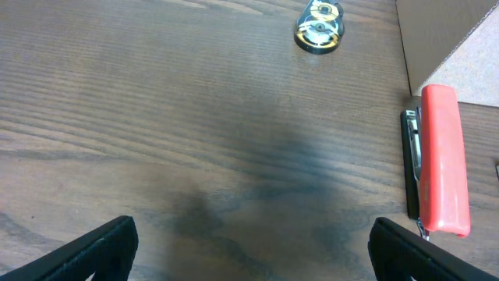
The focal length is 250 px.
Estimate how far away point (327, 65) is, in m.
0.237
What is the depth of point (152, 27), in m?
0.256
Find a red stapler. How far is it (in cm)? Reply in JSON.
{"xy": [432, 131], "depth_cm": 16.5}
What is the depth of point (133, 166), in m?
0.188
